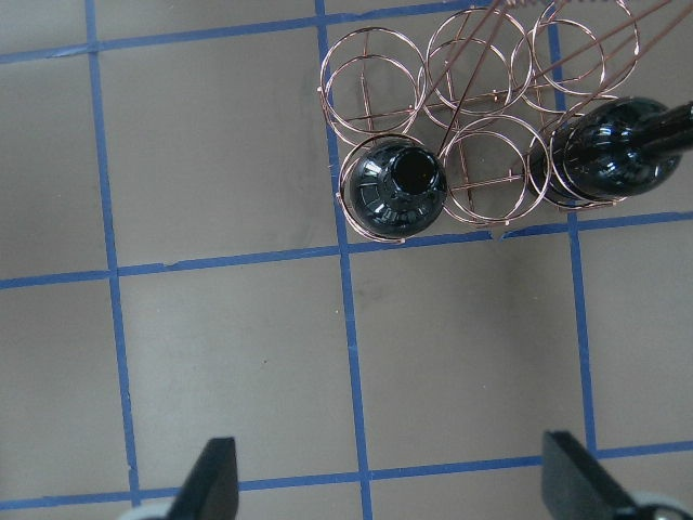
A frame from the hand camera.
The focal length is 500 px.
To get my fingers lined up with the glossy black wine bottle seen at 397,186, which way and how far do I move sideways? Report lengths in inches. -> Right by 0.5 in
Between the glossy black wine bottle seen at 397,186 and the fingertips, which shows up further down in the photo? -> The fingertips
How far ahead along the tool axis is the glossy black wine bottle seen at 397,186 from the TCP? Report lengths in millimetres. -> ~116 mm
